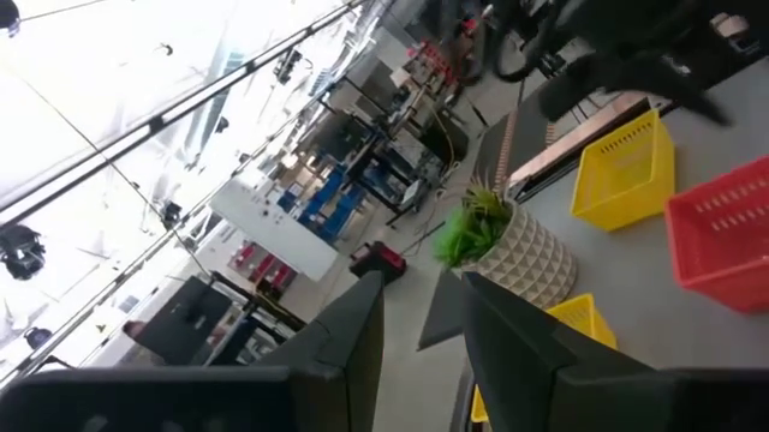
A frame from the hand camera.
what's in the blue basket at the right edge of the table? That basket is red, not blue.
Side offset from my fingertips to the woven white pot at (505, 246), in meters? Roughly is fine. 0.13 metres right
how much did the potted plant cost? Can't tell the plant's price from a photo.
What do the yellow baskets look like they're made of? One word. Plastic
How far away from the viewer does the woven white pot at (505, 246) sit, in meters? Roughly is fine. About 0.48 metres
